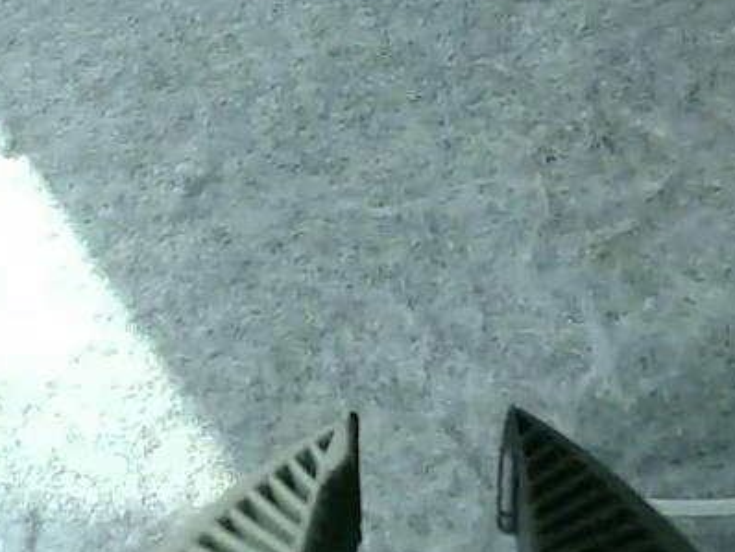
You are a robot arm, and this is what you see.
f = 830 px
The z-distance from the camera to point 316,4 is 28 cm.
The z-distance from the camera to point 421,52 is 26 cm.
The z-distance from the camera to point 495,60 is 25 cm.
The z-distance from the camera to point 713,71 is 22 cm.
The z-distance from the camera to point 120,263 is 25 cm.
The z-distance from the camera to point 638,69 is 23 cm.
